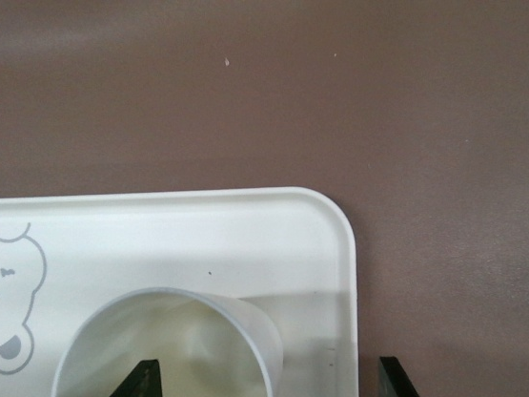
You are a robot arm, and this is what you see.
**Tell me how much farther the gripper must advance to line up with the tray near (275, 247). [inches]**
1.7 inches.

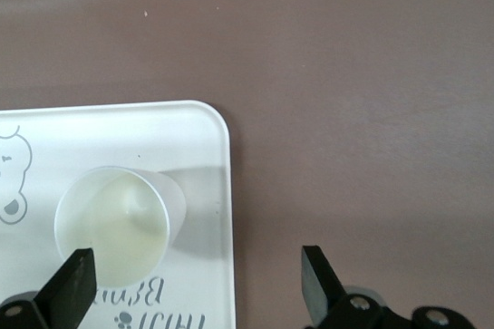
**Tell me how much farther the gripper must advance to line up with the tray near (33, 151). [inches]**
6.3 inches.

